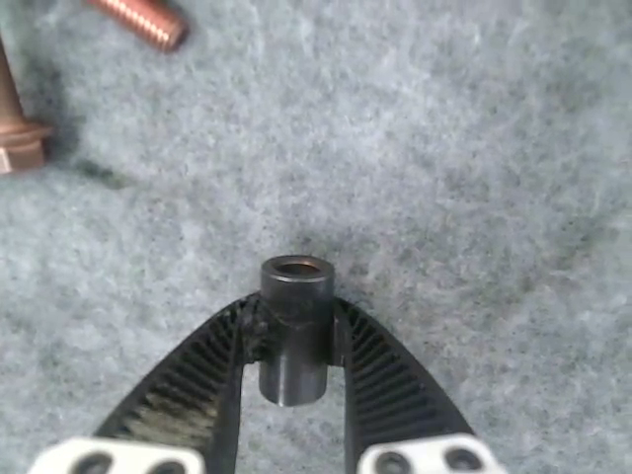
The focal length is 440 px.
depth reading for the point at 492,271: 0.13m
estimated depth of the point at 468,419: 0.14m
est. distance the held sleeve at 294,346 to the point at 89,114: 0.08m
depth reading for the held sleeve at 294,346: 0.11m
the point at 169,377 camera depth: 0.09m
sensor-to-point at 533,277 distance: 0.13m
